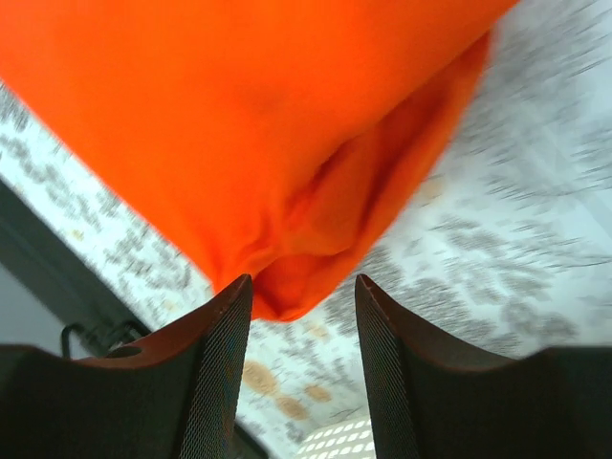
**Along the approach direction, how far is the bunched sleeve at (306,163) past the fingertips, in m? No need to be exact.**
0.05 metres.

